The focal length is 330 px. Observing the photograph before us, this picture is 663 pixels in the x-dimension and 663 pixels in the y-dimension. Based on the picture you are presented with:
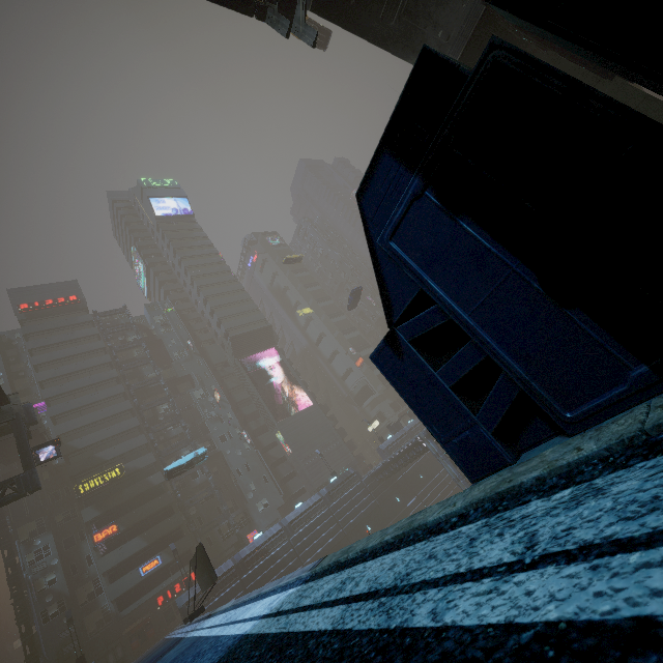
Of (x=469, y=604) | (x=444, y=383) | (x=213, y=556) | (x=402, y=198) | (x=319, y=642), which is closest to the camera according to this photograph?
(x=469, y=604)

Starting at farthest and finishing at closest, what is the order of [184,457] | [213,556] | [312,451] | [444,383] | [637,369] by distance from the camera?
[312,451] > [213,556] > [184,457] > [444,383] > [637,369]

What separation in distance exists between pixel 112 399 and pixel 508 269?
2300 inches

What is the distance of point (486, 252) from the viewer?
183 cm

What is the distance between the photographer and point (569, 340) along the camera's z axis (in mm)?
1647

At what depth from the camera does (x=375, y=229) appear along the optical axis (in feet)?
7.70

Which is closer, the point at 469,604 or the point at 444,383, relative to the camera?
the point at 469,604

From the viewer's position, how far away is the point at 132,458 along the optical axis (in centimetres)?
4494

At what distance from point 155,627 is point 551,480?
53.1m

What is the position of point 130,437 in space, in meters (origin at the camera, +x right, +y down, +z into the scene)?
(-28.24, 14.88, 46.47)

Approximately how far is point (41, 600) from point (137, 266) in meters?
65.1

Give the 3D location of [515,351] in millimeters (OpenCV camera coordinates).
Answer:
(1028, 113, 1853)

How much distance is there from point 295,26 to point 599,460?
17249 mm

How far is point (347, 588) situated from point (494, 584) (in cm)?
152

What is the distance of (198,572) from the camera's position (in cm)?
2123

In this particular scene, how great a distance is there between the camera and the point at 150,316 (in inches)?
2494

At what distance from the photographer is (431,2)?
41.6 ft

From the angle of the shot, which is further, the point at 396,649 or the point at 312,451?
the point at 312,451

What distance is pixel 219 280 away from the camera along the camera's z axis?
69.9 m

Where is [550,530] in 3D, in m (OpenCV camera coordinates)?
(0.73, 0.67, 1.11)

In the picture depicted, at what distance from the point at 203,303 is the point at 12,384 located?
3083 centimetres

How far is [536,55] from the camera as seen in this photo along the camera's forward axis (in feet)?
56.4

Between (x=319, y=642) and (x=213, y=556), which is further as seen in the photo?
(x=213, y=556)
